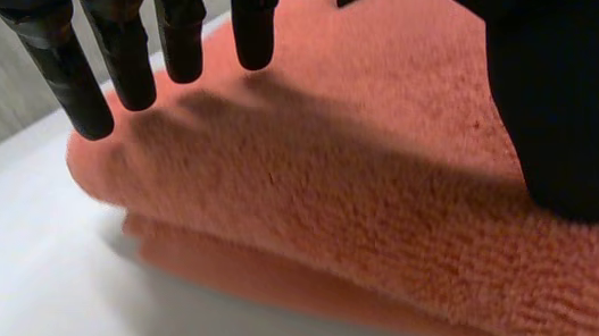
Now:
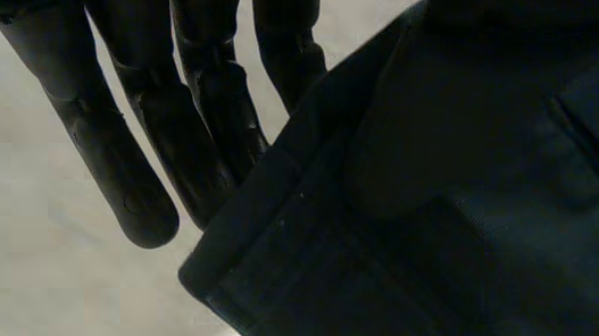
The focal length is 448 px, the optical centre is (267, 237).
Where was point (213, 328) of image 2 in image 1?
out of view
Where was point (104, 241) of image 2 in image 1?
out of view
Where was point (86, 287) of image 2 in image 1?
out of view
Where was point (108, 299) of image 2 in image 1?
out of view
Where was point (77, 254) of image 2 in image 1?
out of view
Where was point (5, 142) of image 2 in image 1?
out of view
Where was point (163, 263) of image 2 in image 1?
out of view
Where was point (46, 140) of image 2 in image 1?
out of view
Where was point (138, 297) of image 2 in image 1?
out of view
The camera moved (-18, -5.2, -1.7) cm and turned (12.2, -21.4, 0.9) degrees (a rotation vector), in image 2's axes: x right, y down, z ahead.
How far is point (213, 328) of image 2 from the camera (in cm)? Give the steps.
Match in image 1: out of view, so can't triangulate
Depth ≈ 65.3 cm
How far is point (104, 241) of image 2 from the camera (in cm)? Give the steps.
Match in image 1: out of view, so can't triangulate
Depth ≈ 59.9 cm
